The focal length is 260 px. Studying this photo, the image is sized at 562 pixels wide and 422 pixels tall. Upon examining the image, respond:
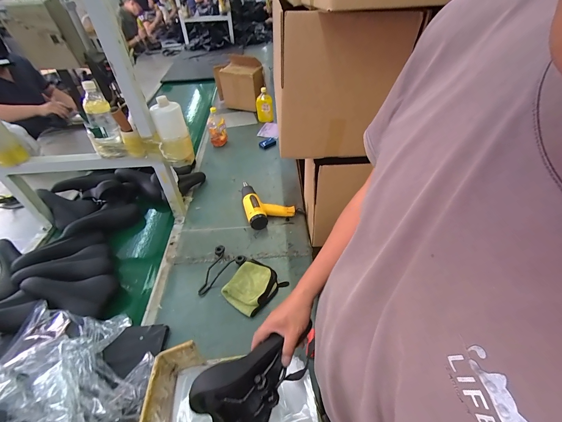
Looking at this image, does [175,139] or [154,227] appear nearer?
[175,139]

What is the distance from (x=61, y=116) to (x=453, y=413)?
2239 millimetres

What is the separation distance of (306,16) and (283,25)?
2.08 inches

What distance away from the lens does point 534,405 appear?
0.14 metres

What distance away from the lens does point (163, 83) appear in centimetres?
235.4

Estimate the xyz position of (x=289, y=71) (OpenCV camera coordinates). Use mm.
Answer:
(19, -323, 615)

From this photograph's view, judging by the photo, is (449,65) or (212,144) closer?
(449,65)

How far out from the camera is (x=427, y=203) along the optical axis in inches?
8.13

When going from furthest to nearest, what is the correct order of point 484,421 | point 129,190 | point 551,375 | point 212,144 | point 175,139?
1. point 212,144
2. point 129,190
3. point 175,139
4. point 484,421
5. point 551,375

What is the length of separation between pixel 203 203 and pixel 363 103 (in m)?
0.77

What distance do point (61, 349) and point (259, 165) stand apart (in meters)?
1.02

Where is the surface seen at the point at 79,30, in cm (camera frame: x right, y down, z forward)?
(-129.5, -115.4, 169.9)

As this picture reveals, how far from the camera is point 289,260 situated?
93.2 cm

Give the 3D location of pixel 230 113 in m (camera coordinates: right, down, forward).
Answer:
(-0.345, -0.663, 1.804)

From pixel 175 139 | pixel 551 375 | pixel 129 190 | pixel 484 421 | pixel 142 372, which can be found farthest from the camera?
pixel 129 190

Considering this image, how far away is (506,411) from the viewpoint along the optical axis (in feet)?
0.50

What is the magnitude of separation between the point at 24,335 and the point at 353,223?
2.927ft

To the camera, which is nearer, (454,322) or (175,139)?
(454,322)

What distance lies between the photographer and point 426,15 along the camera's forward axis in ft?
1.83

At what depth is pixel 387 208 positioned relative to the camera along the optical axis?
0.26m

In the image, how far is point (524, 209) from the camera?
0.15m

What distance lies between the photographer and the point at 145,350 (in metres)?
0.72

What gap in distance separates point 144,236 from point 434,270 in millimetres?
1229
